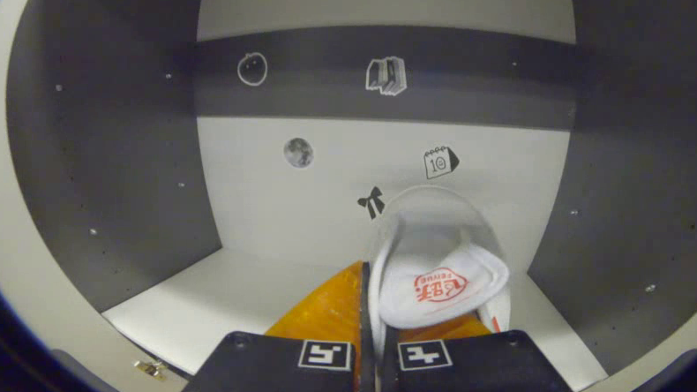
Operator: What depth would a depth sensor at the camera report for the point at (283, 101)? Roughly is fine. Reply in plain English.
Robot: In camera coordinates, the point at (283, 101) has a depth of 12 inches.
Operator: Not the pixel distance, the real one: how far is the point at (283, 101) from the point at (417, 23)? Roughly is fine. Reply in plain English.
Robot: Between the point at (283, 101) and the point at (417, 23), the distance is 7 inches.
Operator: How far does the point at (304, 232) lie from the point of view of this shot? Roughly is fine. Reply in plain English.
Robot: The point at (304, 232) is at a depth of 15 inches.
